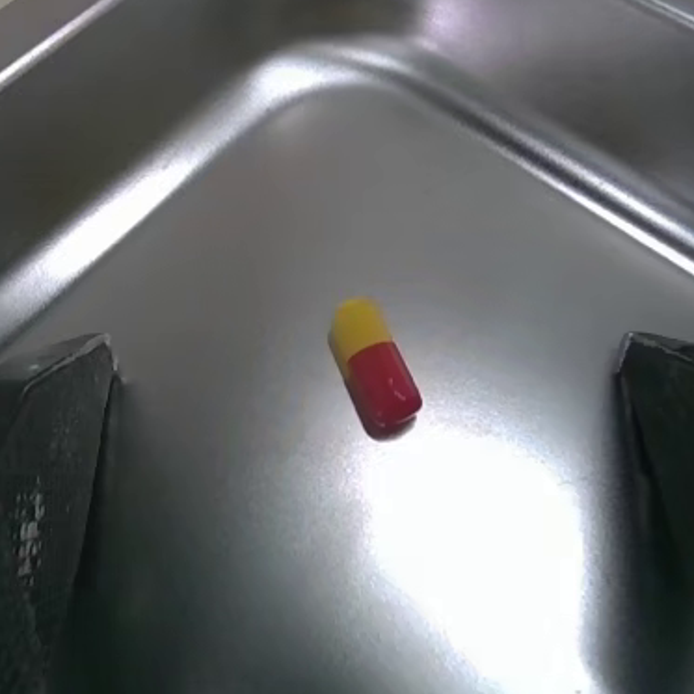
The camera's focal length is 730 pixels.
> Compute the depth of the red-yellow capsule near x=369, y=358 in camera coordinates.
approx. 10.1 centimeters
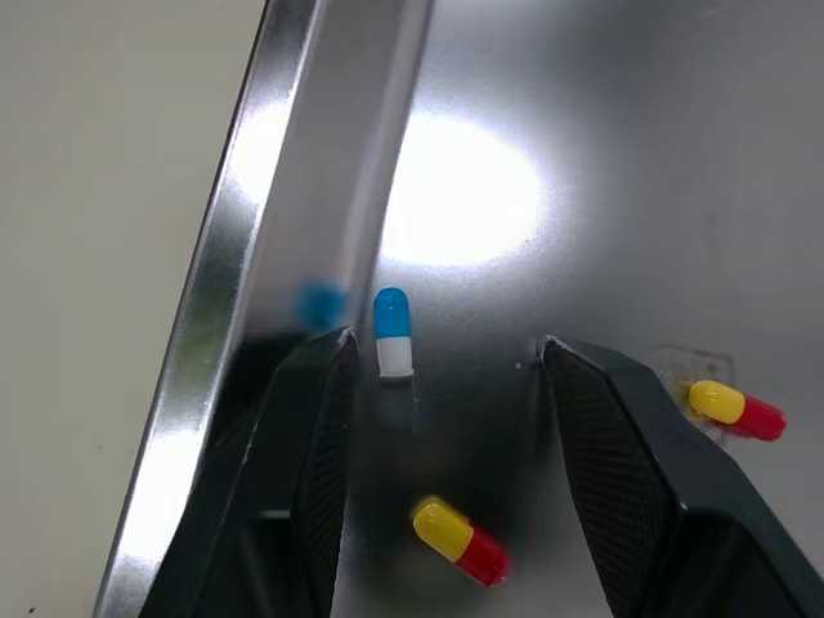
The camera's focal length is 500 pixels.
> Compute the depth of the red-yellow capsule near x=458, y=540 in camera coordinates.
approx. 9.8 centimeters
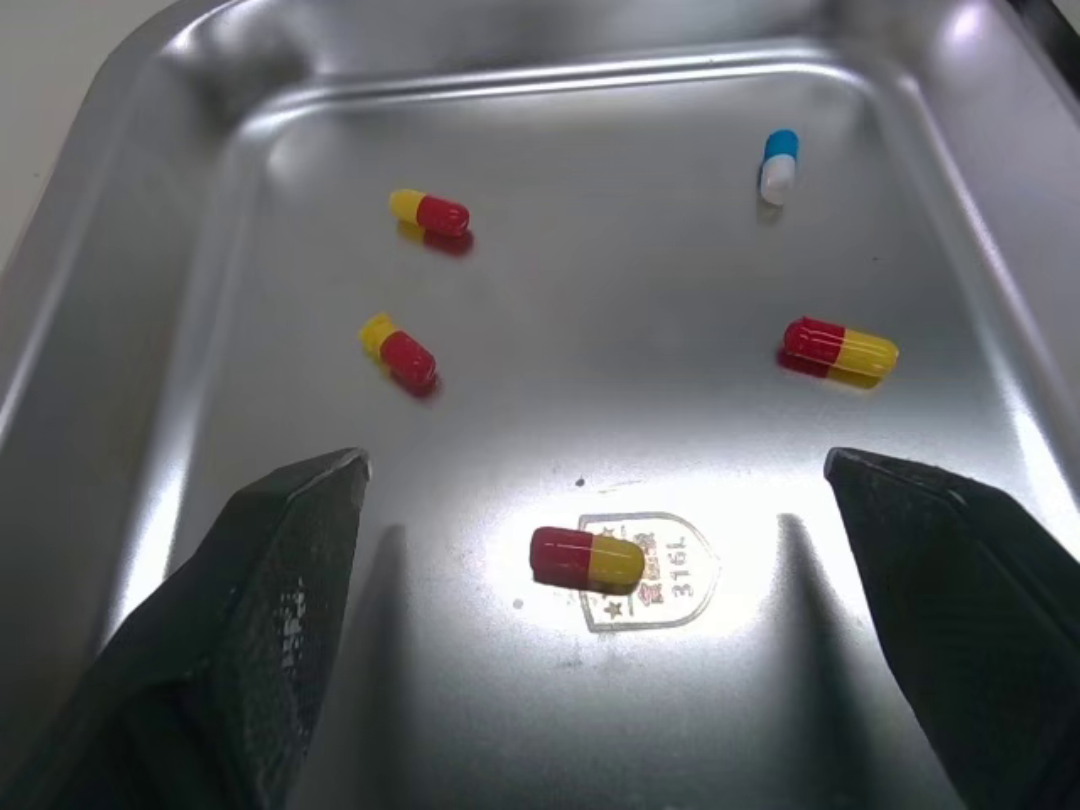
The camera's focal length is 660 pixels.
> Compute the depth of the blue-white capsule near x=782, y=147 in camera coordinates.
approx. 14.9 centimeters
